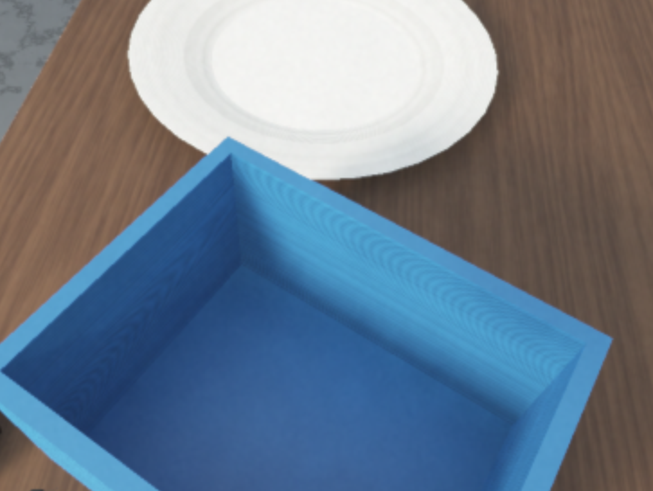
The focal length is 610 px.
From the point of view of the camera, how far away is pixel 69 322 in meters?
0.21

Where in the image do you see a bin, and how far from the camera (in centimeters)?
(310, 414), 27.2 centimeters

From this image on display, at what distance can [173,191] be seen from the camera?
238 mm

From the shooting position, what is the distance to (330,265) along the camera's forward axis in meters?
0.27

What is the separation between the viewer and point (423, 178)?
366 mm

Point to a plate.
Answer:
(313, 60)

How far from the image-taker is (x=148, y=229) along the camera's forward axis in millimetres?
227

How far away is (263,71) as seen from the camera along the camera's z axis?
40.9 centimetres
